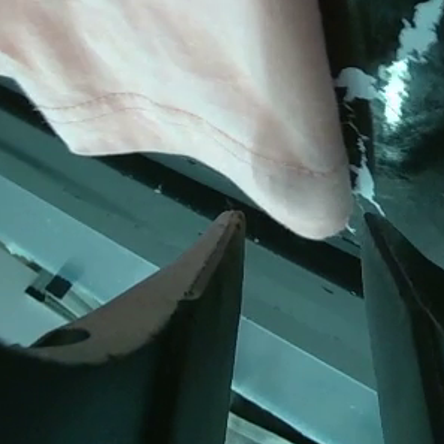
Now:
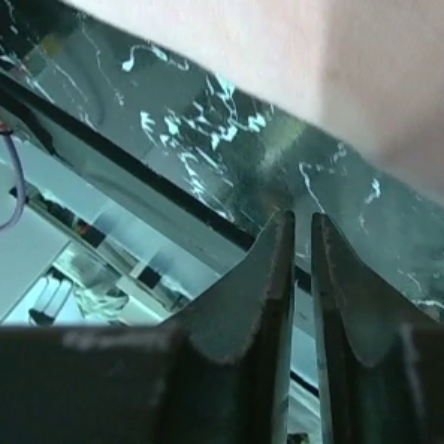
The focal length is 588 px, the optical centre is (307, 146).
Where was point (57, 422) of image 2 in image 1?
on the gripper
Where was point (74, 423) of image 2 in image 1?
on the gripper
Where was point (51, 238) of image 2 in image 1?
hidden
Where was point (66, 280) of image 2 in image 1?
hidden
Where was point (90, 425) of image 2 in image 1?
on the gripper
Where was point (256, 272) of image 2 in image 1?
on the gripper
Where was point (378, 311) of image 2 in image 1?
on the gripper
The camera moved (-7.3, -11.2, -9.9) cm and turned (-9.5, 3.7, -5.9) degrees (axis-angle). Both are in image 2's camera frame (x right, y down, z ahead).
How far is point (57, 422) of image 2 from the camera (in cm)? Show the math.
In image 1: it moves with the camera, so can't triangulate
Depth ≈ 3.2 cm
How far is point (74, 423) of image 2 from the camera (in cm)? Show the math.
In image 1: it moves with the camera, so can't triangulate
Depth ≈ 3.4 cm
